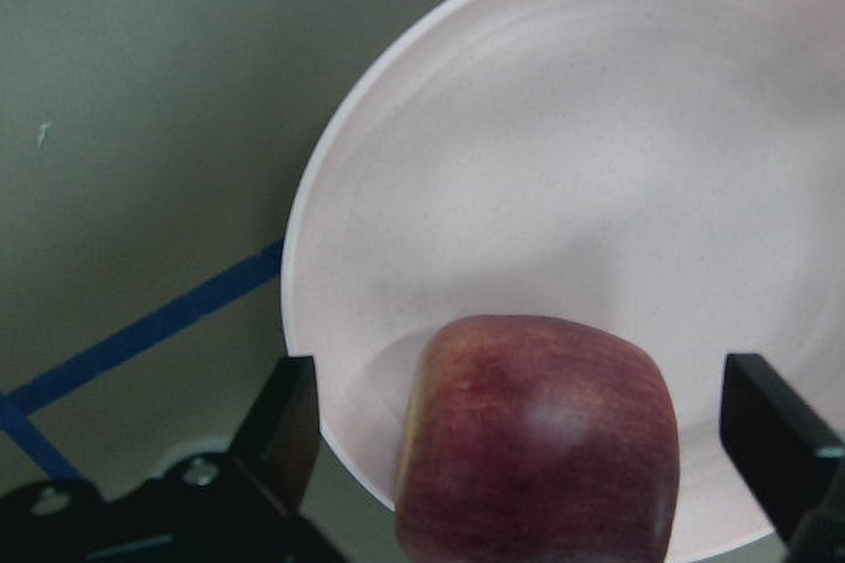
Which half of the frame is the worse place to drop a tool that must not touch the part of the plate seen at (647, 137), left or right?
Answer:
Right.
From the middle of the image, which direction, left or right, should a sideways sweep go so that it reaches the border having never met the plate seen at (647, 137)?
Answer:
Left.
